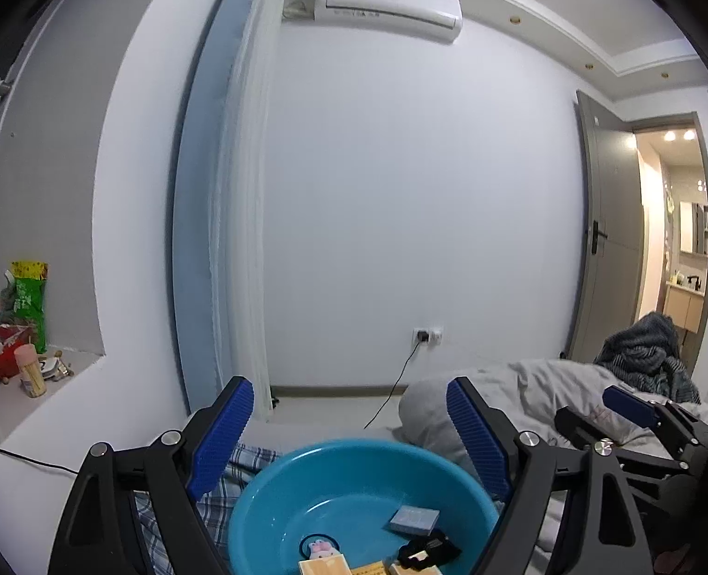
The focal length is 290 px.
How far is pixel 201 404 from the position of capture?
2.437ft

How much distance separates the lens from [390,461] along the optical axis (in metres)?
0.396

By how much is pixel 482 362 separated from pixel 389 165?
1.232 m

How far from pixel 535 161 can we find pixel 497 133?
313 millimetres

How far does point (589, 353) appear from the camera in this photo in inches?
58.46

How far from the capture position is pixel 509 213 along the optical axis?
140.3cm

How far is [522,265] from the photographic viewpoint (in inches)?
57.83

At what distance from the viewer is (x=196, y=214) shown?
0.657 metres

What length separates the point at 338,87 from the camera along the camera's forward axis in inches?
46.60

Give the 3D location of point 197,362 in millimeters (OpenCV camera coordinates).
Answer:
(-456, 215, 721)

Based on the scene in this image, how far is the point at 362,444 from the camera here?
0.409 meters

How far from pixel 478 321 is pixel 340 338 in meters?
0.777

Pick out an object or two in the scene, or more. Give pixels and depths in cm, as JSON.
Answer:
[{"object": "grey-blue box", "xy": [414, 519], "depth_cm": 31.3}]

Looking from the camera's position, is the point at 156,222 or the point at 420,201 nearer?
the point at 156,222

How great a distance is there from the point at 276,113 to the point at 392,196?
0.714 meters

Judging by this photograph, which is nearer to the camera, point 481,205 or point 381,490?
point 381,490

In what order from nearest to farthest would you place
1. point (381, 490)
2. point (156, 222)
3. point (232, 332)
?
point (381, 490), point (156, 222), point (232, 332)

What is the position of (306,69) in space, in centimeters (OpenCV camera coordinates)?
(-23.6, -112.8, 114.1)
